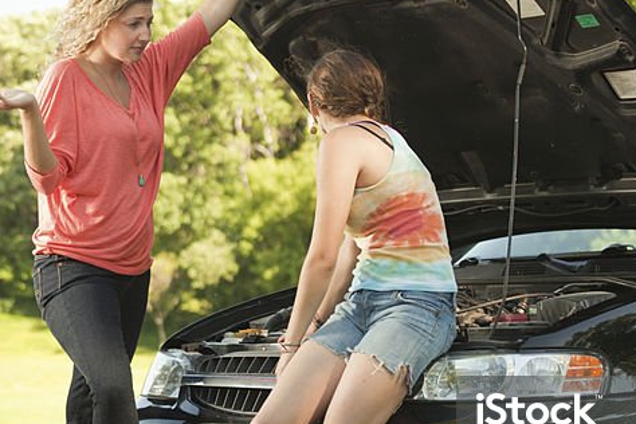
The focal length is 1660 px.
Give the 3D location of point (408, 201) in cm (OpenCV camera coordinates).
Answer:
(29, -3, 538)

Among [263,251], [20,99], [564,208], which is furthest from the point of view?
[263,251]

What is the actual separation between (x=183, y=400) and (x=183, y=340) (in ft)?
1.17

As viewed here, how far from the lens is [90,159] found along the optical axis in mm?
5755

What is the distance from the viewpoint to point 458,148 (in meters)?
6.71

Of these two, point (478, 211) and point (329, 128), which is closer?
point (329, 128)

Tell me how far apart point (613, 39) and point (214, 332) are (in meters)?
1.90

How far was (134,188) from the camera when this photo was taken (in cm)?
585

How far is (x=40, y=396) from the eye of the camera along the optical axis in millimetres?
50343

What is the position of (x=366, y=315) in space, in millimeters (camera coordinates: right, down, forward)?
(159, 338, 5397)

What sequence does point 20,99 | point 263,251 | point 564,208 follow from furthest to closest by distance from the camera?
point 263,251 → point 564,208 → point 20,99

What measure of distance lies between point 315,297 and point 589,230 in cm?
179

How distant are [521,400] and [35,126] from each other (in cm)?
182

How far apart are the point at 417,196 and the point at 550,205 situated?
1.43 metres

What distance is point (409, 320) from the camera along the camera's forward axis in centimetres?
525

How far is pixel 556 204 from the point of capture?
6652mm

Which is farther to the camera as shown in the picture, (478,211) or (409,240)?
(478,211)

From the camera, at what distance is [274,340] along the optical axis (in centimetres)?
595

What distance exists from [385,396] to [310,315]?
44 centimetres

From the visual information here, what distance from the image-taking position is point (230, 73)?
6125cm

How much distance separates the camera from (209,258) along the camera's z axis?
203ft

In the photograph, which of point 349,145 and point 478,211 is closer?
point 349,145

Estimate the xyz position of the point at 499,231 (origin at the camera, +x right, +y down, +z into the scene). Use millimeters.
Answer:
(770, 83, 7035)
